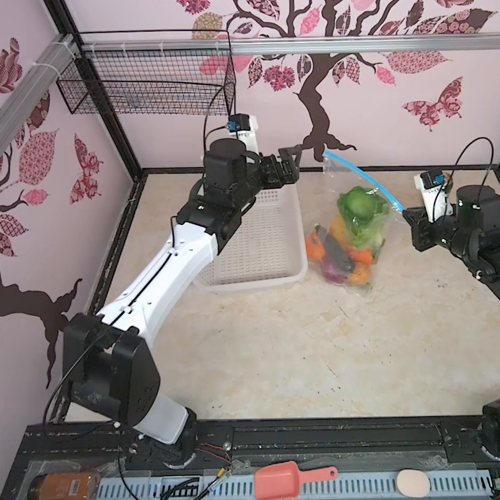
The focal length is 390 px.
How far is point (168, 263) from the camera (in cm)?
51.2
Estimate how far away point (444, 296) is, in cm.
96.6
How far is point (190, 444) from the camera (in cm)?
68.2
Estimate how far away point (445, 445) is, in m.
0.75
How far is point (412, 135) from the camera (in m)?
1.19
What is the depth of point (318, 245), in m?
0.97
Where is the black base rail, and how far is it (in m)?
(462, 446), 0.748 m
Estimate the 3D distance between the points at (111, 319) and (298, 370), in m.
0.52
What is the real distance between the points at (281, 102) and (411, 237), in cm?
58.4
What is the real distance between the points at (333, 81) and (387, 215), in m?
0.43
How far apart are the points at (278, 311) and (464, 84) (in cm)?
79.0
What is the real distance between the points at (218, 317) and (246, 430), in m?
0.25
